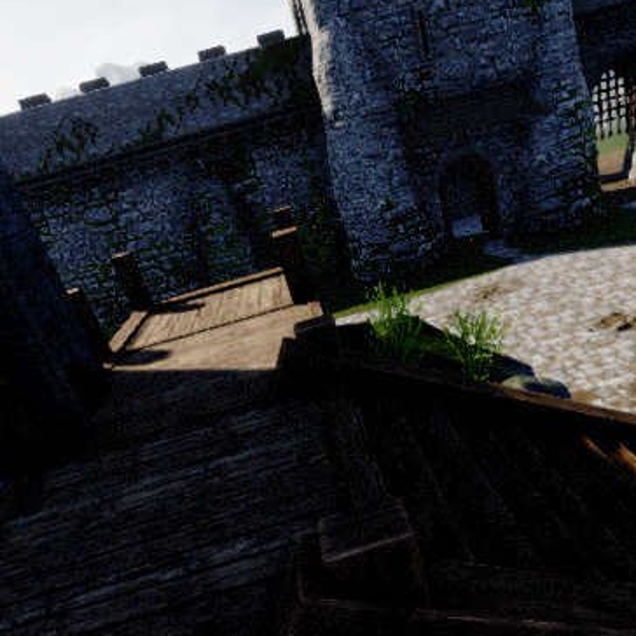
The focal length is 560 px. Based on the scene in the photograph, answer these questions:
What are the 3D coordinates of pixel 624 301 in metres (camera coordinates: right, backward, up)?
(8.51, -15.06, 0.43)

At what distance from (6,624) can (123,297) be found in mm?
27465

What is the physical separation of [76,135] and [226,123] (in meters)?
6.50

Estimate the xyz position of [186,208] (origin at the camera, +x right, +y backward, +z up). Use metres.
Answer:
(-6.19, -28.42, 5.00)

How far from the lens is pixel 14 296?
16.4ft

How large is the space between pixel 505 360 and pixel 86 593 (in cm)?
594

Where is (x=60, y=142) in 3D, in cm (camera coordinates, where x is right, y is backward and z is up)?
(-1112, -2686, 741)

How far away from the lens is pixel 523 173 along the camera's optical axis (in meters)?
25.9

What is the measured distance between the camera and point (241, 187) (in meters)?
28.3

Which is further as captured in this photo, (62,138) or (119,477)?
(62,138)

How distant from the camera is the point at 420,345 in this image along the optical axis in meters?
7.28

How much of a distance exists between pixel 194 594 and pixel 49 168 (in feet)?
91.1

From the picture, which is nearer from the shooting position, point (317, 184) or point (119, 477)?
point (119, 477)

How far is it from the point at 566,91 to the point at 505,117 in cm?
304

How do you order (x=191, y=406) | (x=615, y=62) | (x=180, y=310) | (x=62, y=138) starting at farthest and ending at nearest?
(x=615, y=62) > (x=62, y=138) > (x=180, y=310) > (x=191, y=406)

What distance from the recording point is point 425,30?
24.1 metres

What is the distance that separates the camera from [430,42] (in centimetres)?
2424

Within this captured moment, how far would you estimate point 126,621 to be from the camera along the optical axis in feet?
9.45

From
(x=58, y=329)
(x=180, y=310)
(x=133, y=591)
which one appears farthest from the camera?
(x=180, y=310)

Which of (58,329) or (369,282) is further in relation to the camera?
(369,282)

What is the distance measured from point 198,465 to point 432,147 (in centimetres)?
2352

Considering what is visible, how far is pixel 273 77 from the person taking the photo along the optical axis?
2674 centimetres

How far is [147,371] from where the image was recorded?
6969 millimetres
